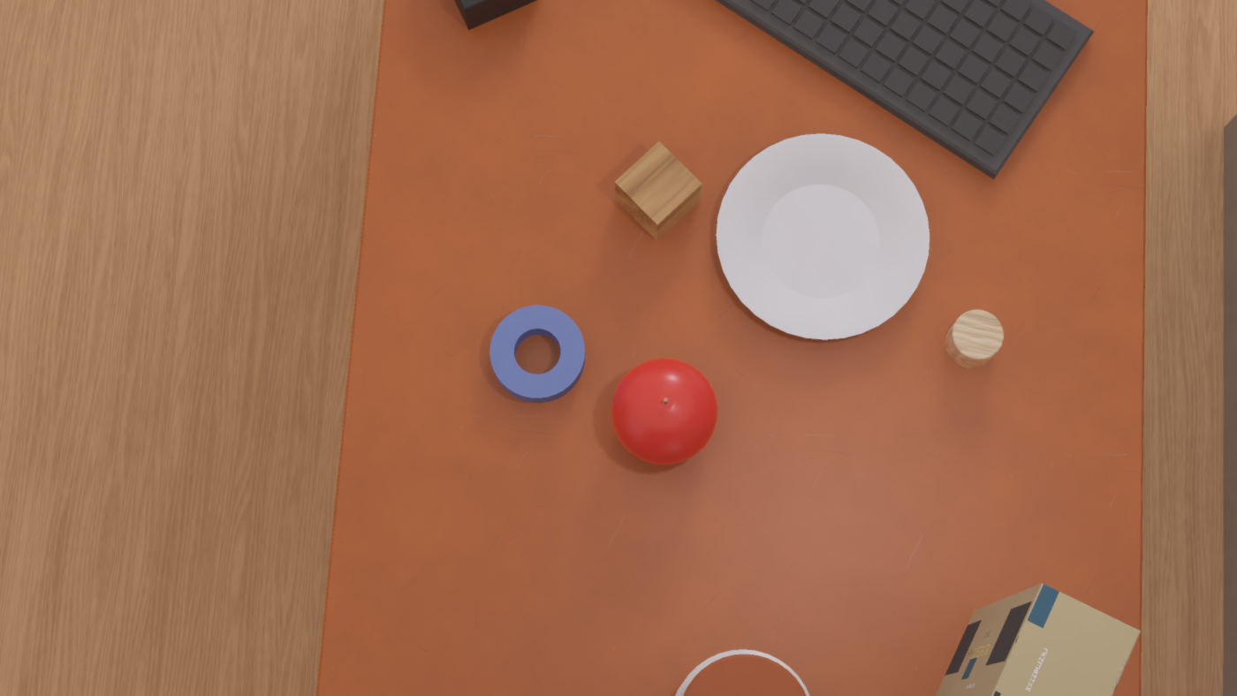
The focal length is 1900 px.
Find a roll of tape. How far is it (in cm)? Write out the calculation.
Location: (532, 326)
Edges: (537, 306), (537, 402)
Size in the image = 402 - 306 = 96 px
Real size ≈ 6.7 cm
Depth = focal length × real size / size in the image = 1900 × 6.7 / 96 = 132.6 cm
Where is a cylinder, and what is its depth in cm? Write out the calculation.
Location: (974, 338)
Edges: (952, 359), (995, 317)
Size in the image = √((995 - 952)² + (359 - 317)²) = 60 px
Real size ≈ 4.1 cm
Depth = focal length × real size / size in the image = 1900 × 4.1 / 60 = 129.8 cm
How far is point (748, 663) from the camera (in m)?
1.16
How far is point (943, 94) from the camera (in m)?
1.34
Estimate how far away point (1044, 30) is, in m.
1.35
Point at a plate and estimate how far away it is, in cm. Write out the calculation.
Location: (823, 236)
Edges: (748, 162), (897, 310)
Size in the image = √((897 - 748)² + (310 - 162)²) = 210 px
Real size ≈ 14.7 cm
Depth = focal length × real size / size in the image = 1900 × 14.7 / 210 = 133.0 cm
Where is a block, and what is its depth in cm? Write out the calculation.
Location: (657, 191)
Edges: (632, 216), (683, 165)
Size in the image = √((683 - 632)² + (216 - 165)²) = 72 px
Real size ≈ 4.9 cm
Depth = focal length × real size / size in the image = 1900 × 4.9 / 72 = 129.3 cm
